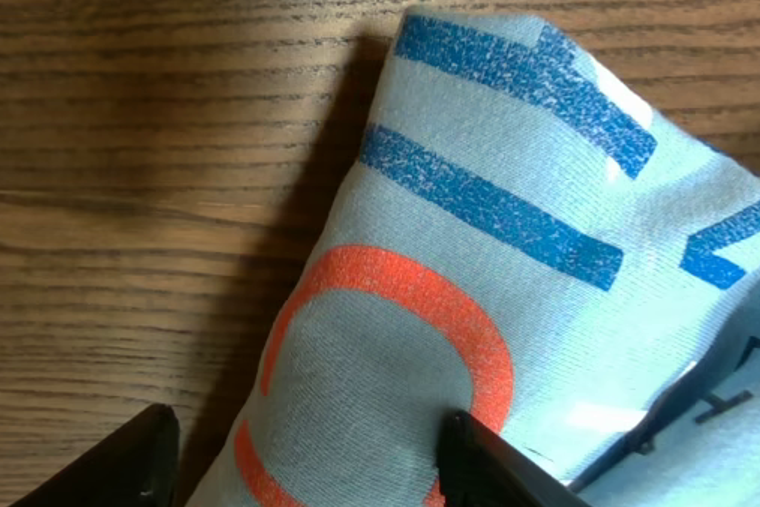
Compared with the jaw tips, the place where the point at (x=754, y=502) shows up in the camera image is lower.
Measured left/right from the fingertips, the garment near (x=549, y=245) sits 4.8 centimeters to the right.
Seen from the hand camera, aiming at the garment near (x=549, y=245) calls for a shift up.
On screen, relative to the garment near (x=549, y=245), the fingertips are lower.
